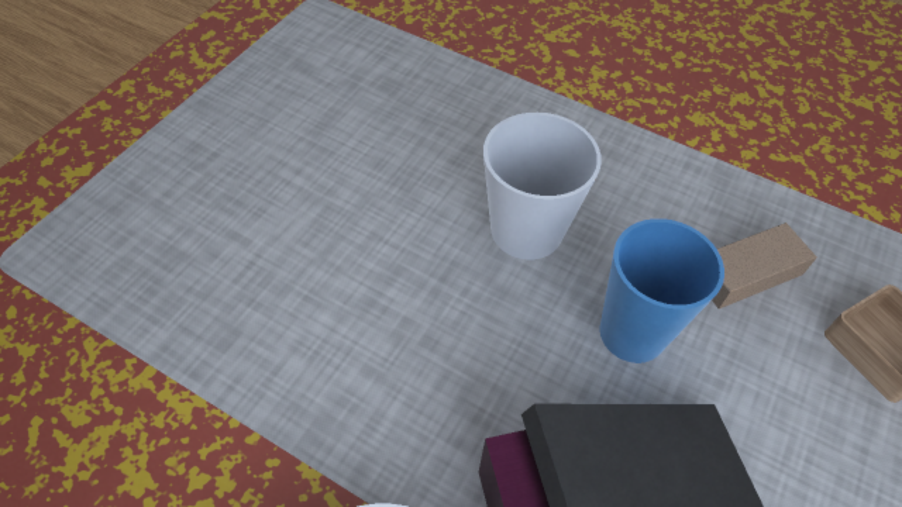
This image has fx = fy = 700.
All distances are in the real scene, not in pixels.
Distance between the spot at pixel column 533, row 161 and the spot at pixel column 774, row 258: 204 mm
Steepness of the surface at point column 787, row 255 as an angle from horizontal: 0°
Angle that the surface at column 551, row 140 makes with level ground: 82°
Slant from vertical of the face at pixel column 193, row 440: 90°
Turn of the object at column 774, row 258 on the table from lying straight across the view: 24°
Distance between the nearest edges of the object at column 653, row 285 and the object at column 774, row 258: 46 mm
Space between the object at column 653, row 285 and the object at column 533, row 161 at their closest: 44 mm
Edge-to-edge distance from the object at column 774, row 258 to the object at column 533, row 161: 103 mm
